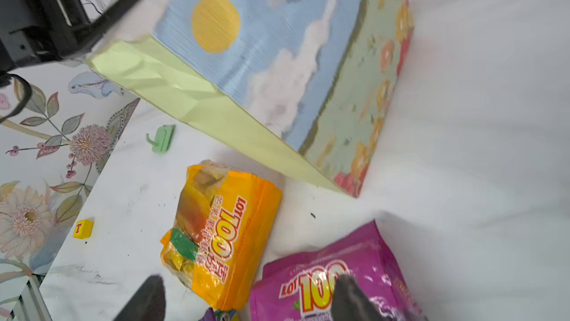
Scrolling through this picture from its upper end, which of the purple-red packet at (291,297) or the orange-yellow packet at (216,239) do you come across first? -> the orange-yellow packet
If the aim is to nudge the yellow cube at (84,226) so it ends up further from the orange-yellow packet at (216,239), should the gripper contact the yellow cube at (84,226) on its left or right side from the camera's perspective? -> right
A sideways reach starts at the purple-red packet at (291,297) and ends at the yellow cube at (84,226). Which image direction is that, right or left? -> left
